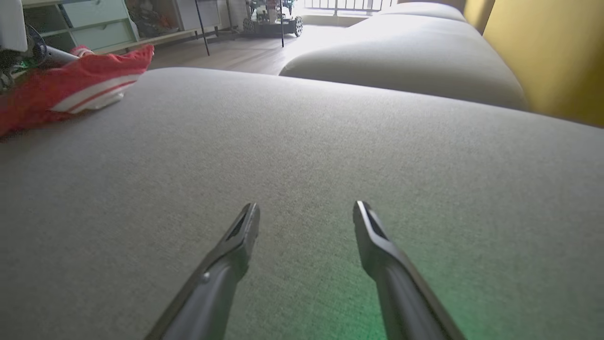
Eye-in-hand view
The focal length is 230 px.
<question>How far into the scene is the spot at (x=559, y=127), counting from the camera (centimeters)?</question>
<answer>24.1 cm</answer>
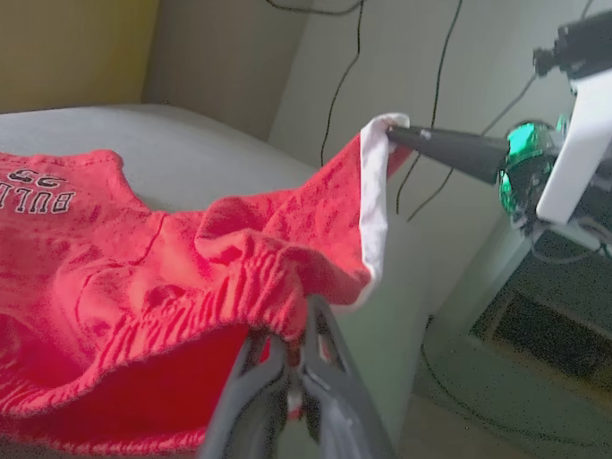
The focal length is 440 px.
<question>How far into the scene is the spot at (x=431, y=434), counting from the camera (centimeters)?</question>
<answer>76.0 cm</answer>
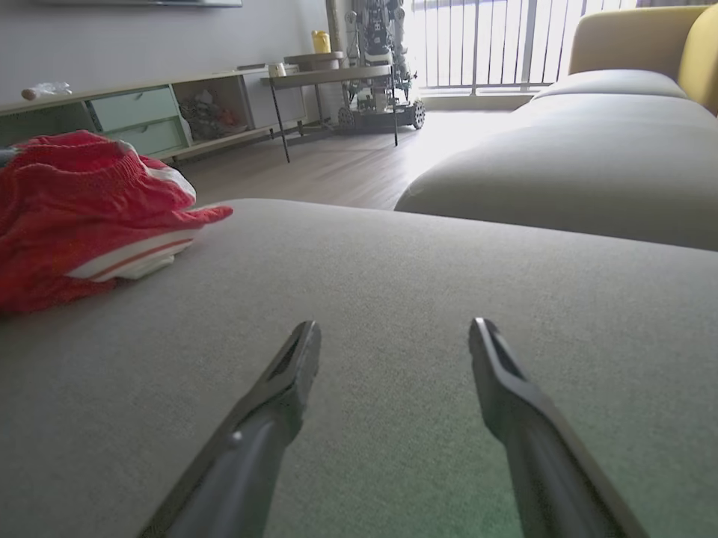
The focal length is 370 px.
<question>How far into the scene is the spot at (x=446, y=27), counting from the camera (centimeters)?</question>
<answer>366.9 cm</answer>
